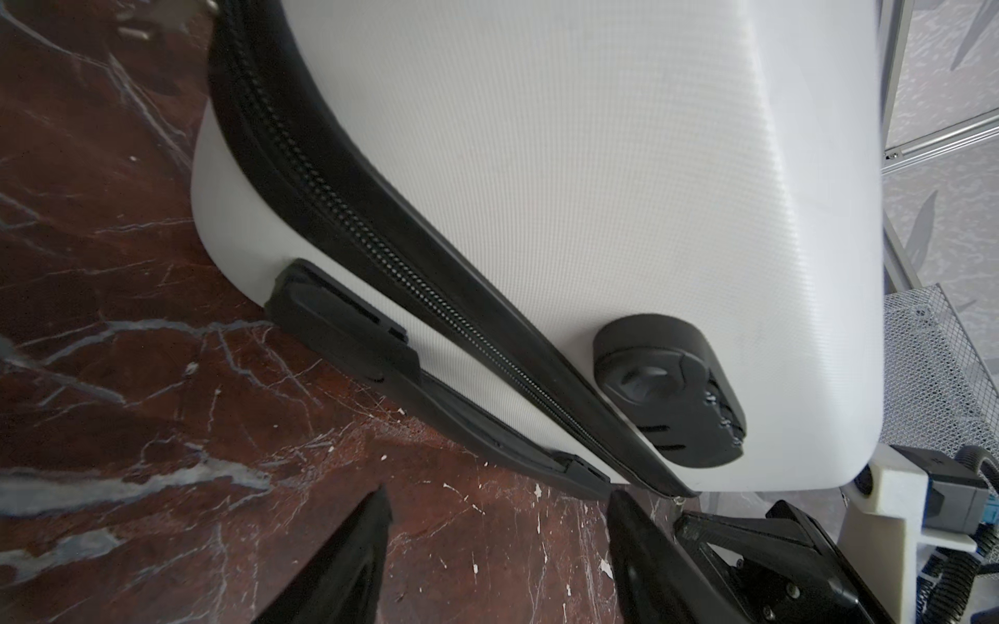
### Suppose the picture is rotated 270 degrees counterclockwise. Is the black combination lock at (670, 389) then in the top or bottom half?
Bottom

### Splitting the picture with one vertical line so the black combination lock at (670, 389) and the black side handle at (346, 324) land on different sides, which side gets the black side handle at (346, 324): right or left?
Left

